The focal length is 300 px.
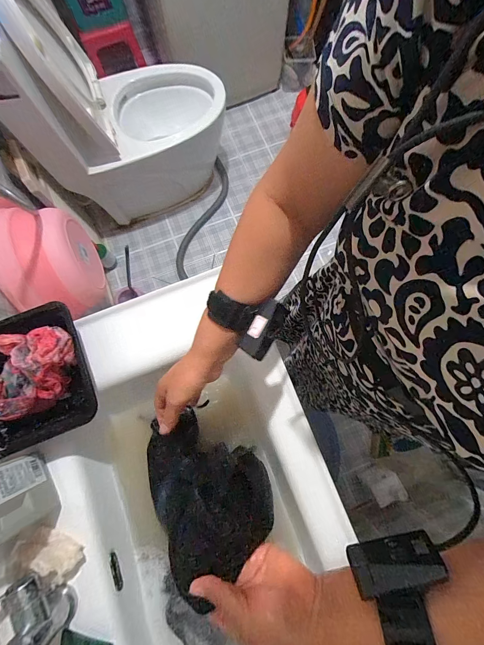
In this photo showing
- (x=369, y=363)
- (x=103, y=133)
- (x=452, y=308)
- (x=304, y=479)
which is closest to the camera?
(x=452, y=308)

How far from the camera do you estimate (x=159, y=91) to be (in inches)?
45.07

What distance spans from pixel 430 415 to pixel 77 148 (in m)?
1.162

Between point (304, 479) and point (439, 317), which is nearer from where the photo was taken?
point (439, 317)

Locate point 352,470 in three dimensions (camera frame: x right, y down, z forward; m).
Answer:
(0.433, 0.574, 1.199)

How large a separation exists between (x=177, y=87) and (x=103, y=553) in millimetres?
1461

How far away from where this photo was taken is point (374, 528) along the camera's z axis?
1016mm

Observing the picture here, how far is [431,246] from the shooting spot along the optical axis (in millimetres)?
195

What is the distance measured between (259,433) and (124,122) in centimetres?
136.9

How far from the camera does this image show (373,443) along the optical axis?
1.178m

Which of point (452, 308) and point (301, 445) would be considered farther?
point (301, 445)

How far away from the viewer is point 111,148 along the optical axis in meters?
0.998

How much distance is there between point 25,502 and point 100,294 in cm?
55.1

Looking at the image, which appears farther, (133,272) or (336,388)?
(133,272)

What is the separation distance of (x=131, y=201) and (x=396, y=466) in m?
1.518

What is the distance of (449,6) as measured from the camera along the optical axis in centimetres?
12.8

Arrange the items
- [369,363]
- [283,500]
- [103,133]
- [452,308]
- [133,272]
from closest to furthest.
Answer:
[452,308] → [369,363] → [283,500] → [103,133] → [133,272]

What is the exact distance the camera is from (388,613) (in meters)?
0.246

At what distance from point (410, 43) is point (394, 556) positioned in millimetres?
346

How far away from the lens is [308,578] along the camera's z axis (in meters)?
0.286

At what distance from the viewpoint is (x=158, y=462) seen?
1.829 ft

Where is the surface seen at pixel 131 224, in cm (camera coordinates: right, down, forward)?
(-52.4, -47.3, 139.7)

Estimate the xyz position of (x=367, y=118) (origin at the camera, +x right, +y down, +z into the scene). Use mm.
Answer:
(83, -136, 191)
